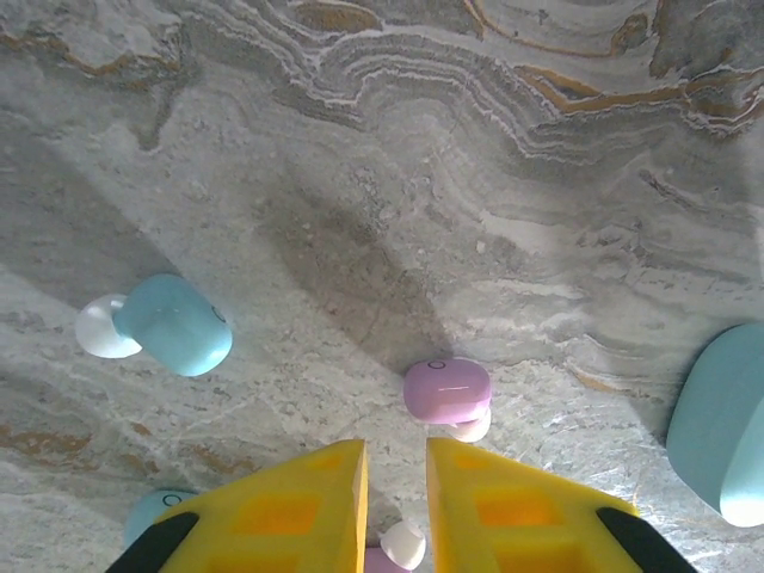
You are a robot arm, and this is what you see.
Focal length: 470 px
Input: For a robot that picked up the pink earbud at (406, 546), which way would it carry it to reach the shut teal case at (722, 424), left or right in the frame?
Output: right
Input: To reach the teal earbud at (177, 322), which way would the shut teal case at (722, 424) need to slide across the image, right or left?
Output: left
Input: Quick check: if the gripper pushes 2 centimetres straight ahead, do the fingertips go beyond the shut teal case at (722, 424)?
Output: no
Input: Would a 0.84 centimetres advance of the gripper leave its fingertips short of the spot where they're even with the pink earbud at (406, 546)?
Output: yes
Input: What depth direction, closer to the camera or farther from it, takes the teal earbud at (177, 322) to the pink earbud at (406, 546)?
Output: farther
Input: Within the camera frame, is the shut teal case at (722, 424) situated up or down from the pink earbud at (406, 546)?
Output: up
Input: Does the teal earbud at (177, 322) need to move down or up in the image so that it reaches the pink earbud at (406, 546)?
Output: down
